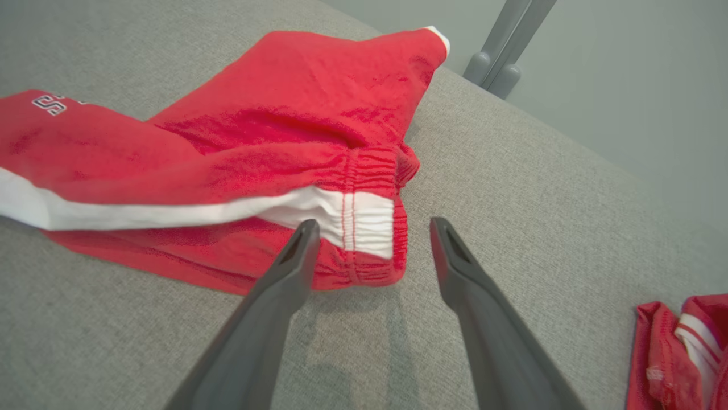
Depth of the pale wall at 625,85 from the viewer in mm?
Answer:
444 mm.
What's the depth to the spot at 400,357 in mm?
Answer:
151 mm.
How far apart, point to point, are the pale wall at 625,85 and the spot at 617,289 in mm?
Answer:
443 mm.
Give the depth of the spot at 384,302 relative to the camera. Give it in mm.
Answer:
163 mm.
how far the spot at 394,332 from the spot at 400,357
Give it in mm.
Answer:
13 mm.
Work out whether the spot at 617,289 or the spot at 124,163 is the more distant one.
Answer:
The spot at 617,289.
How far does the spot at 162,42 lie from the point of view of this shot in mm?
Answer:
242 mm.
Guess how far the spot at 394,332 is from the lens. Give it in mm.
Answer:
157 mm.
